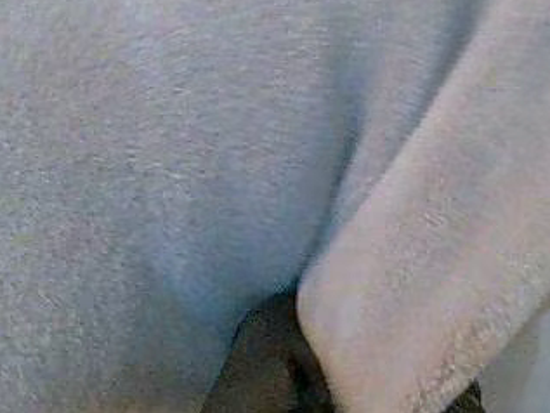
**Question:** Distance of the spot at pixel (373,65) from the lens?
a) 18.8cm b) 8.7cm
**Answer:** b) 8.7cm

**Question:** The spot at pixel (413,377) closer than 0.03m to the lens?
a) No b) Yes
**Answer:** a) No

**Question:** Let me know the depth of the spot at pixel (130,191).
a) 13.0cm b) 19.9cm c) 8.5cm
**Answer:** c) 8.5cm

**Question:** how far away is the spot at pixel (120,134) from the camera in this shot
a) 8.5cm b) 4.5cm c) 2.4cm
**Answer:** a) 8.5cm

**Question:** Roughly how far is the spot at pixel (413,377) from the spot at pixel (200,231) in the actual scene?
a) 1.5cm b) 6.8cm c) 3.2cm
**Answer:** c) 3.2cm

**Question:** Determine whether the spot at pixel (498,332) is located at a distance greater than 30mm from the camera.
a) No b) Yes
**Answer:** b) Yes

